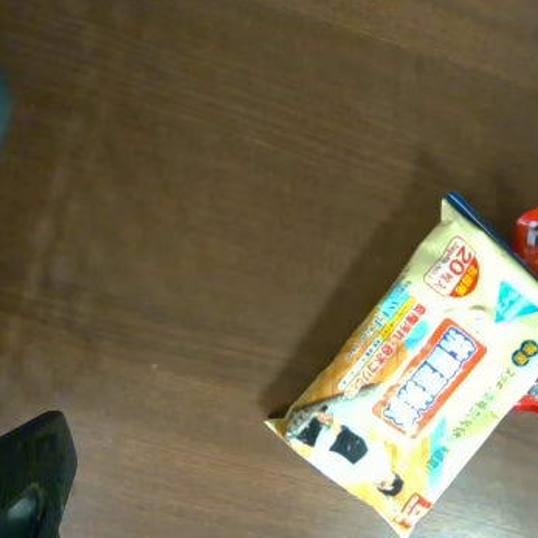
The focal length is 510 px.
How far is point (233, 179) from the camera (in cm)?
36.9
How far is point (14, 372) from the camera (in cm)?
35.8
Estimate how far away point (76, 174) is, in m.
0.358
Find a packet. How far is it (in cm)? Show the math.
Position in the image: (396, 414)
Opposite edges: (332, 478), (517, 258)
Apparent size = sqrt((517 - 332)**2 + (478 - 258)**2) = 287 px
True size ~ 19.8 cm
Depth = focal length * true size / apparent size = 510 * 19.8 / 287 = 35.2 cm
